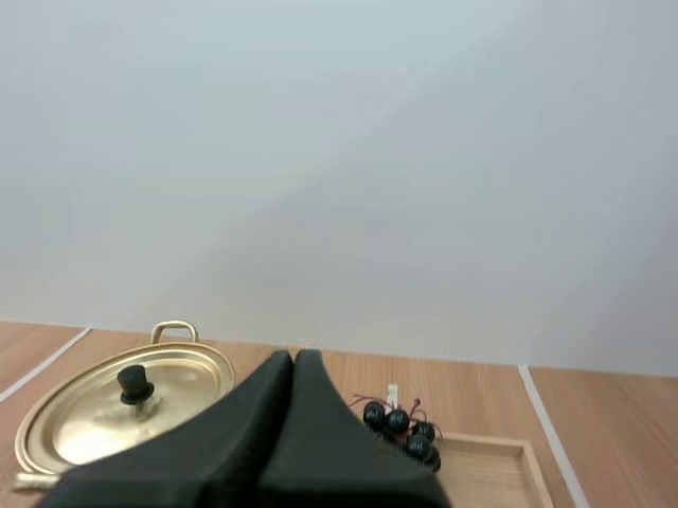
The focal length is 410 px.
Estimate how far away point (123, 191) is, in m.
0.503
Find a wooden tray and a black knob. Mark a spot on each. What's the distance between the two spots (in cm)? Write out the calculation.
Wooden tray: pixel (485, 471), depth ≈ 36.6 cm
Black knob: pixel (135, 385), depth ≈ 34.8 cm
Gap across the image ≈ 31.7 cm
Depth gap = 36.6 − 34.8 = 1.8 cm
Straight-line distance = √(gap across the image² + depth gap²) = √(31.7² + 1.8²) = 31.8 cm
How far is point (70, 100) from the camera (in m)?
0.462
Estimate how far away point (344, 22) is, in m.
0.394
